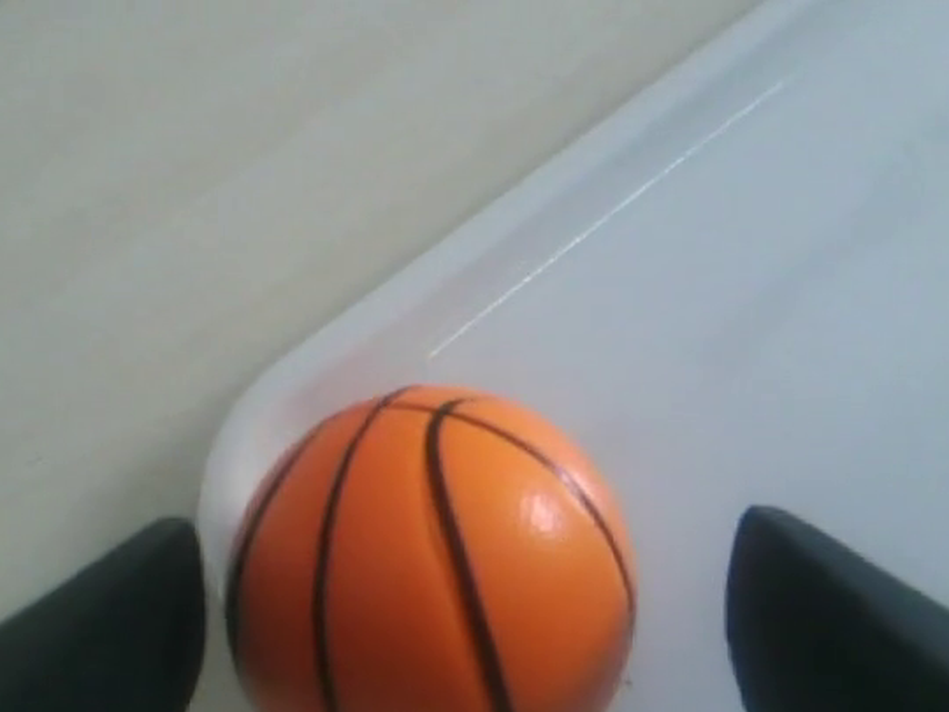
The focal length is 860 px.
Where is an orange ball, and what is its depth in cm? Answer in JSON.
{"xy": [433, 600], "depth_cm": 10.3}
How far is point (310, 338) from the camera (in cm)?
17.0
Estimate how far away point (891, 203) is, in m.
0.19
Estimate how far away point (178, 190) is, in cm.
17.9
